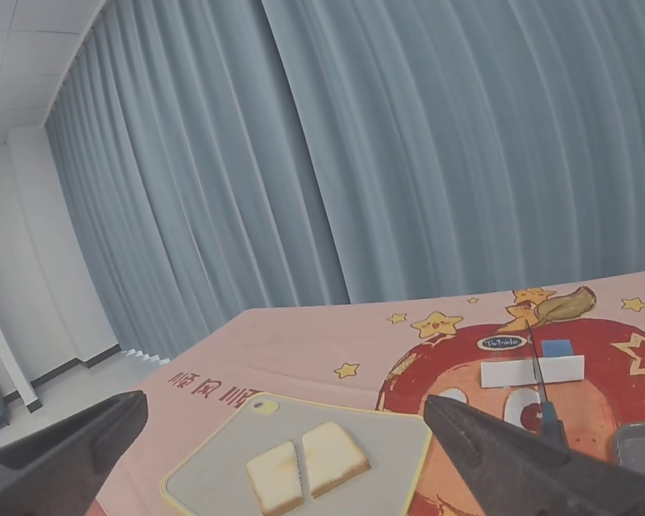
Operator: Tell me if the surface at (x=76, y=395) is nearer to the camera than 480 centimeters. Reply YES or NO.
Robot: YES
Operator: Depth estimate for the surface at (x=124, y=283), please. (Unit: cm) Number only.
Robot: 220.2
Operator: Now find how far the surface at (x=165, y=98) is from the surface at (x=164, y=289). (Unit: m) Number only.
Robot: 1.269
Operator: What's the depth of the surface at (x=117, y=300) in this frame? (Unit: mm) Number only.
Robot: 2410
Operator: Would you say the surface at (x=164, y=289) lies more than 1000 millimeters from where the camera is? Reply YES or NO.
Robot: YES
